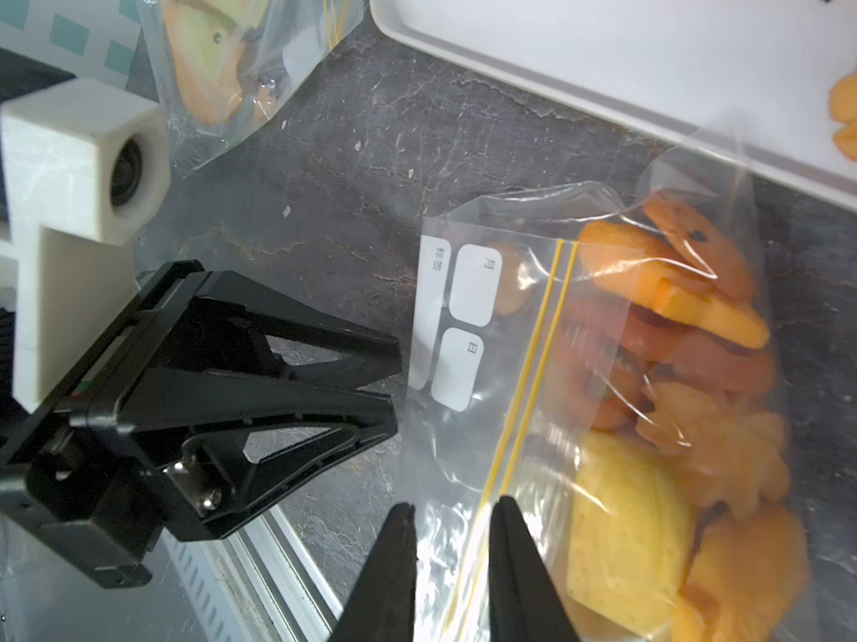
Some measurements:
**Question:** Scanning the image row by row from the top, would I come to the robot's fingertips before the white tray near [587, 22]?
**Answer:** no

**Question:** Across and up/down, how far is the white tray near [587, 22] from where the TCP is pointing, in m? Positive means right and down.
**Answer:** [+0.059, -0.107]

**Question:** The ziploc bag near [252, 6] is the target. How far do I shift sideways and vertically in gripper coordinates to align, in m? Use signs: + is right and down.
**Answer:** [-0.149, -0.131]

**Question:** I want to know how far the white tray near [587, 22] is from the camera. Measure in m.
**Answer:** 0.179

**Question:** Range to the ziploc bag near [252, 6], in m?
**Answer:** 0.314

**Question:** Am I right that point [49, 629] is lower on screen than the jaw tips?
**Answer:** yes

